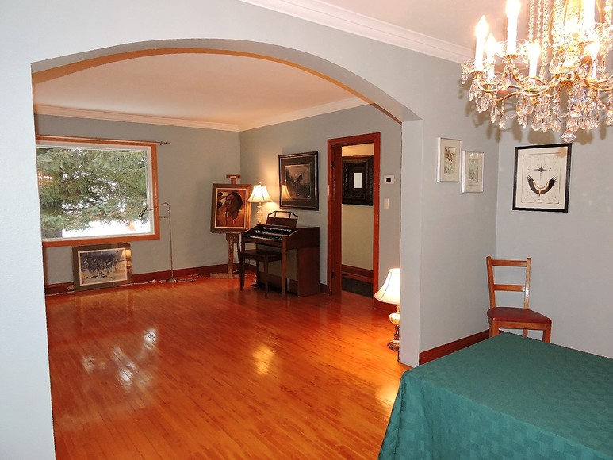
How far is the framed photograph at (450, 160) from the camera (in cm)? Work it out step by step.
Opposite edges: (450, 138), (448, 182)
Actual size ≈ 35.4 cm
Size in the image = √((450 - 448)² + (182 - 138)²) = 44 px
Focal length ≈ 420 px
Depth = focal length · actual size / size in the image = 420 · 35.4 / 44 = 337.9 cm
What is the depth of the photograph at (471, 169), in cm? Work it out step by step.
Opposite edges: (473, 151), (472, 192)
Actual size ≈ 35.1 cm
Size in the image = √((473 - 472)² + (192 - 151)²) = 41 px
Depth = focal length · actual size / size in the image = 420 · 35.1 / 41 = 359.6 cm
